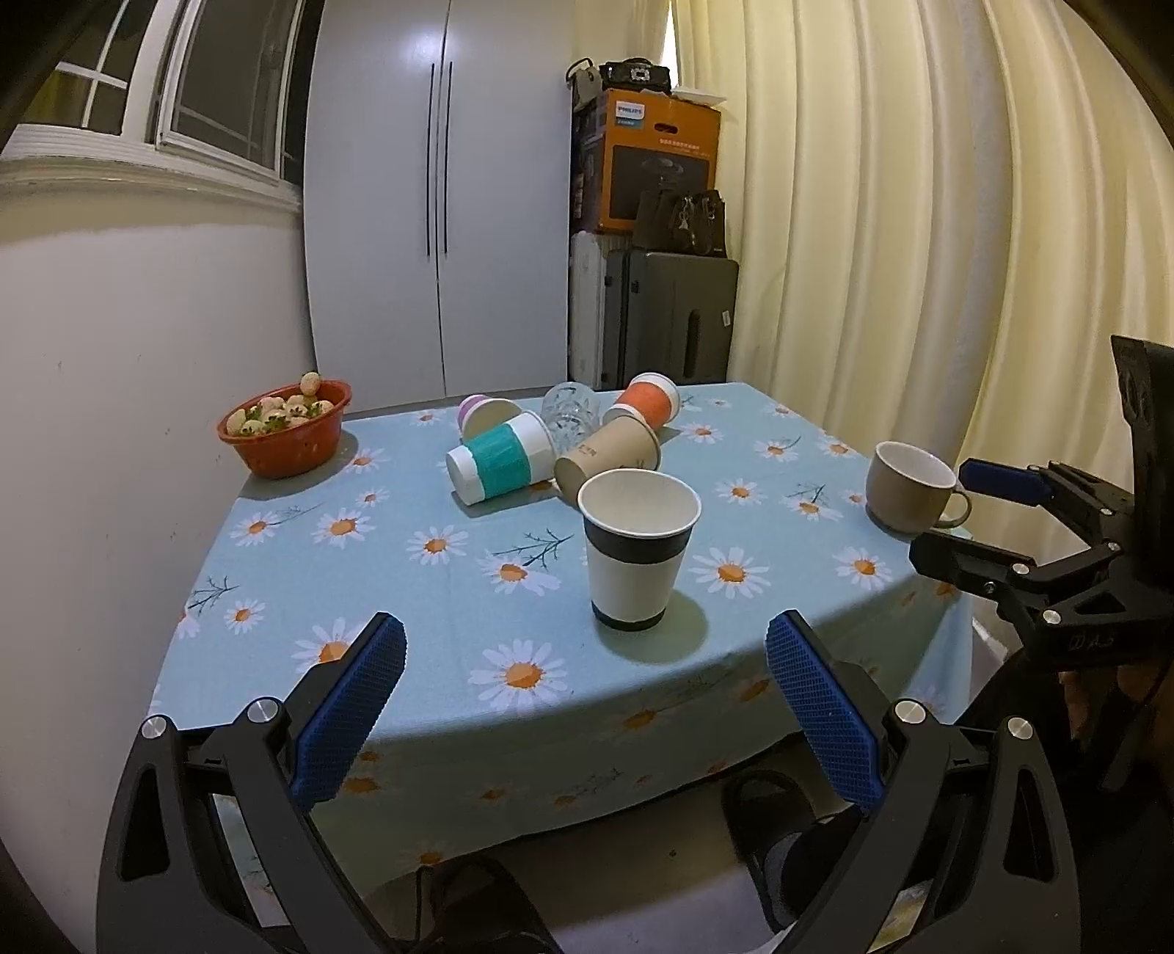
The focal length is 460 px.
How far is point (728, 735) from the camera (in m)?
0.358
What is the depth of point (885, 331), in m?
0.873
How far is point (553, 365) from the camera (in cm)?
179.4
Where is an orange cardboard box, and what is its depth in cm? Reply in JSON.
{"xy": [633, 140], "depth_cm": 115.5}
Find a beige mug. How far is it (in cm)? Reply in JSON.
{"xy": [910, 485], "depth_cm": 35.6}
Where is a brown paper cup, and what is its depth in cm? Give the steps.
Location: (625, 442)
Edges: (556, 480), (655, 435)
Span in pixels = √((655 − 556)² + (480 − 435)²) = 109 px
Actual span ≈ 10.5 cm
Depth = focal length × actual span / span in pixels = 460 × 10.5 / 109 = 44.3 cm
